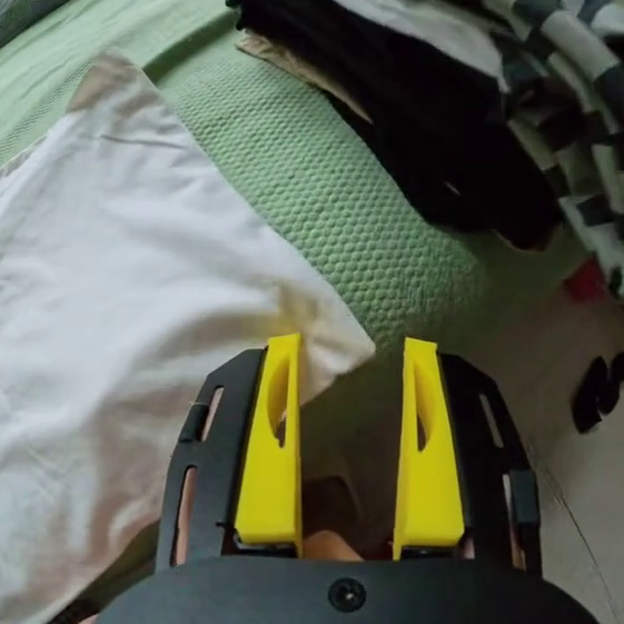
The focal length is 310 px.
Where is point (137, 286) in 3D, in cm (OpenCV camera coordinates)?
(-11.4, -1.9, 19.1)

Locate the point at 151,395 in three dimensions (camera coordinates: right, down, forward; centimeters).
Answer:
(-9.8, 4.7, 17.3)

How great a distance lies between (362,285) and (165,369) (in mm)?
132

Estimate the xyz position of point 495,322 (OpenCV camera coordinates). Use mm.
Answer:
(159, 5, 244)

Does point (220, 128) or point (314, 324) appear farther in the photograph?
point (220, 128)

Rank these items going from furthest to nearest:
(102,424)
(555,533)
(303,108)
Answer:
(555,533) > (303,108) > (102,424)

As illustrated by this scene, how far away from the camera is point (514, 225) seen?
178mm

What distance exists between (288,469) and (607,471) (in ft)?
3.851

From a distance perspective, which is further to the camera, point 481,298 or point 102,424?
point 481,298

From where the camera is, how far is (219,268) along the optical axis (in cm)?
19.4

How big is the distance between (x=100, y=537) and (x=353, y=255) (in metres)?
0.256

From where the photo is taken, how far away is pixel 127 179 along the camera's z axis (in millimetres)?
218

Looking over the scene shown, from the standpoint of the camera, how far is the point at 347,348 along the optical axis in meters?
0.181

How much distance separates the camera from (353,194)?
21.5 centimetres

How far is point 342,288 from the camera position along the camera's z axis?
0.649ft

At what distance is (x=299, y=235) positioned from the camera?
0.204 metres

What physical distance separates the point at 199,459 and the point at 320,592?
48mm

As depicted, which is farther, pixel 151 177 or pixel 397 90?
pixel 151 177

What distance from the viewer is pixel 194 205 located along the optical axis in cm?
21.0

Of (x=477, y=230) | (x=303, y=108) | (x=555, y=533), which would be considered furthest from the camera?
(x=555, y=533)

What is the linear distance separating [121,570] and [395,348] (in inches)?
10.17

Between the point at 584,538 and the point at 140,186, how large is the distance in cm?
130.3

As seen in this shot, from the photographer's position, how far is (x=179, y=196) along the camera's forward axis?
0.698 feet
